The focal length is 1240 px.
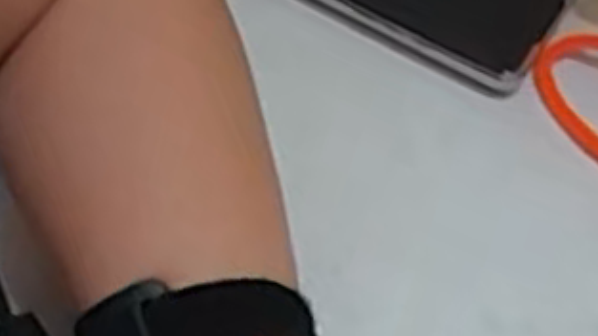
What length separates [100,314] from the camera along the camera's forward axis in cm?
37.9

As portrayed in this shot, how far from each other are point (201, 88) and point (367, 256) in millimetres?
106

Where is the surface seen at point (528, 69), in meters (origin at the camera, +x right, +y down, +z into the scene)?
(0.095, -0.041, 0.511)

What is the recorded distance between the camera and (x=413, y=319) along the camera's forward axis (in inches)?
18.39

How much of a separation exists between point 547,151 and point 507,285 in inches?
2.47

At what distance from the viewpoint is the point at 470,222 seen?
48.8 centimetres

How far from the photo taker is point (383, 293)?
47.3 centimetres

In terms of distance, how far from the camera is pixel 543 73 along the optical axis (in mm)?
513

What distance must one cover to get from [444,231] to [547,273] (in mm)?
43

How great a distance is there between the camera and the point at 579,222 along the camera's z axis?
48.5cm

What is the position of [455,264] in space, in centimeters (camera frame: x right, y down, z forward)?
(6.1, 3.7, 48.0)

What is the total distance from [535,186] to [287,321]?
14.4cm

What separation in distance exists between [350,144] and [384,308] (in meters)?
0.073

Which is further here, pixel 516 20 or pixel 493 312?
pixel 516 20

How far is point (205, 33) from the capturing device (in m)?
0.428

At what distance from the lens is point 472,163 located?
500 mm

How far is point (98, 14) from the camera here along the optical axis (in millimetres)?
411

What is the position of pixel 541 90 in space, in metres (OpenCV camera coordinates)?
(0.101, -0.032, 0.511)
